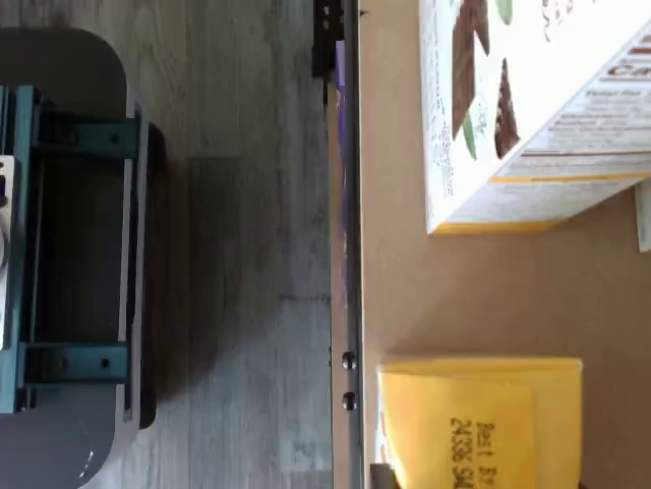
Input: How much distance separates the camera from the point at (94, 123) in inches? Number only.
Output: 25.8
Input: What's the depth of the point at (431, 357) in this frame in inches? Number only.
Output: 10.5
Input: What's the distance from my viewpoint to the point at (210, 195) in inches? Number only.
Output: 40.0
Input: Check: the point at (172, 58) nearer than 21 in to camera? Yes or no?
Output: No
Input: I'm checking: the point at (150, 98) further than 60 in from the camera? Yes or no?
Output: No
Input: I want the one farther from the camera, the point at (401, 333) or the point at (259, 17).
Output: point at (259, 17)
